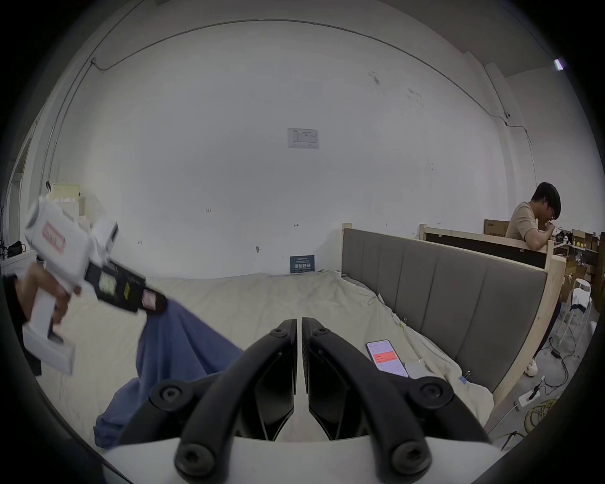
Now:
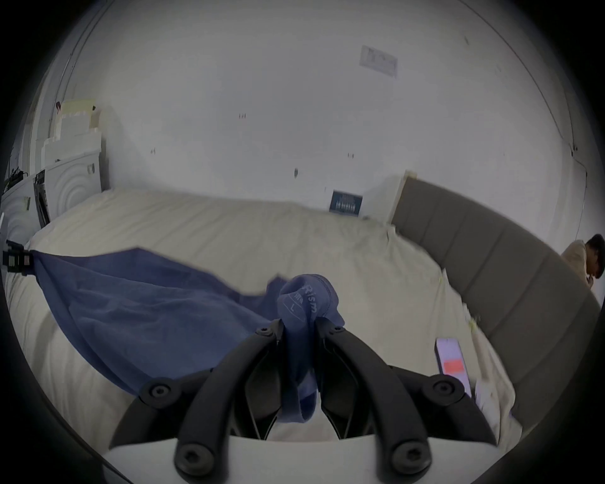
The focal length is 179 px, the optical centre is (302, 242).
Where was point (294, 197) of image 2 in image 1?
[260, 269]
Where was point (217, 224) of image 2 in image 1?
[206, 301]
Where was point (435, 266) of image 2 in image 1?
[371, 294]
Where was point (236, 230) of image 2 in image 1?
[220, 303]
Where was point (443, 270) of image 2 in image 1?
[378, 295]
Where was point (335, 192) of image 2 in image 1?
[291, 257]
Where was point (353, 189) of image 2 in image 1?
[306, 252]
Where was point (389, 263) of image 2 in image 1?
[333, 302]
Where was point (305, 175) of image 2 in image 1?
[265, 250]
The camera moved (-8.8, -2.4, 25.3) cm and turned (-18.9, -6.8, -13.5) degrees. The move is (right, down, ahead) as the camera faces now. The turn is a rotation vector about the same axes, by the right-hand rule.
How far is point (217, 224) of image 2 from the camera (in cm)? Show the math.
In image 1: (206, 301)
Lens distortion: too large to triangulate
Estimated depth ≈ 59.0 cm
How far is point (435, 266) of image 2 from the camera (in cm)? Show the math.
In image 1: (371, 294)
Lens distortion: too large to triangulate
Estimated depth ≈ 49.4 cm
